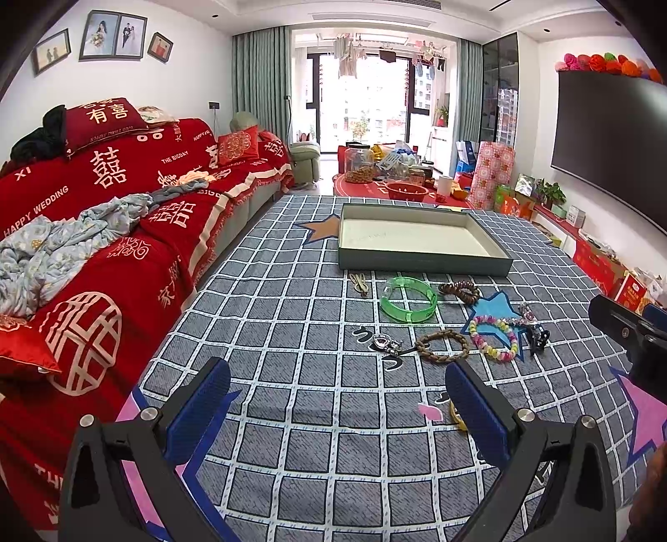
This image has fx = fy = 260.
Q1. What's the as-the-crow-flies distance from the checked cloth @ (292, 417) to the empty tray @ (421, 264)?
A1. 0.9 feet

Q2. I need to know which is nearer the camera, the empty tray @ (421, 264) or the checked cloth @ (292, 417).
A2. the checked cloth

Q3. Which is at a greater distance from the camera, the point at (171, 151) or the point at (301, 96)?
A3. the point at (301, 96)

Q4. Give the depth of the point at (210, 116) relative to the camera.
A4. 7.3 feet

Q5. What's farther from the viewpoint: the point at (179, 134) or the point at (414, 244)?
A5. the point at (179, 134)

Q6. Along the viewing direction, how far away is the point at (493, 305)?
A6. 1.0 feet

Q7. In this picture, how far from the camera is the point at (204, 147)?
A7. 5.8 feet

